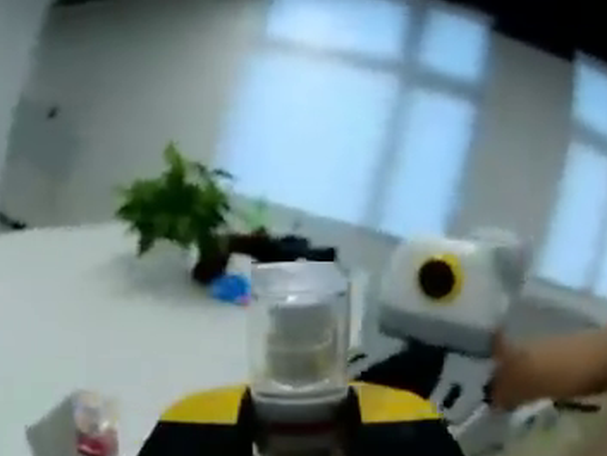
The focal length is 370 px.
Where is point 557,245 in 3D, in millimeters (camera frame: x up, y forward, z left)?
(-113, 2077, -1762)

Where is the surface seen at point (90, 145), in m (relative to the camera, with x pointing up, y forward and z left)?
(0.666, 2.505, 1.693)

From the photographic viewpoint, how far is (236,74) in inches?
91.86

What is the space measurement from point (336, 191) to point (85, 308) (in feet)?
5.936

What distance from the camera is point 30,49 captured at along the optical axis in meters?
1.912

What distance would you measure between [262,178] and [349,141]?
0.615 m

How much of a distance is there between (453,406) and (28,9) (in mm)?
3078

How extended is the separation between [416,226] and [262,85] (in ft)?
4.515

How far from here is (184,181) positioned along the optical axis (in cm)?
101.4

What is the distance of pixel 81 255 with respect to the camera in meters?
0.990

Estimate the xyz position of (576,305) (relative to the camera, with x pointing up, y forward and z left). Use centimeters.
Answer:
(-55.2, 206.9, -200.1)

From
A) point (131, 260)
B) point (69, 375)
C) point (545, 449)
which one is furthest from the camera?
point (545, 449)

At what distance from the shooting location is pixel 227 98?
2353 mm

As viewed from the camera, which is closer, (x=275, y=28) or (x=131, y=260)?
(x=131, y=260)

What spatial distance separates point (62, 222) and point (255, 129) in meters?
1.827

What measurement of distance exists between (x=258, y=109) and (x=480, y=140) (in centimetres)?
148.0

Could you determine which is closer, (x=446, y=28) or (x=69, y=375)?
(x=69, y=375)

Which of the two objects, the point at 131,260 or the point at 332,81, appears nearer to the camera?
the point at 131,260

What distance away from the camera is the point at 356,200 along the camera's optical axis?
2.299 meters

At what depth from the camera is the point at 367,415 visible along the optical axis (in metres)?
0.087

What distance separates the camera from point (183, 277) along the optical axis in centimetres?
108.8

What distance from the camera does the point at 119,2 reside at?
2417 millimetres

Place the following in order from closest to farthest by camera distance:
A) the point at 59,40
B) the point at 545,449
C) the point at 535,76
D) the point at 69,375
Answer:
the point at 69,375, the point at 545,449, the point at 535,76, the point at 59,40
